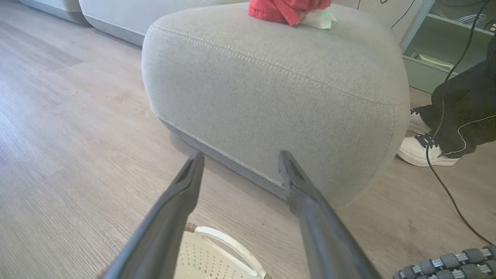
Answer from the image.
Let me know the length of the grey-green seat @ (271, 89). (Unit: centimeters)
approximately 55.0 centimeters
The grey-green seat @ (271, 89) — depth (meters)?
approximately 0.299 meters
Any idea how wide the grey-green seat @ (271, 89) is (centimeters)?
approximately 35.4 centimeters
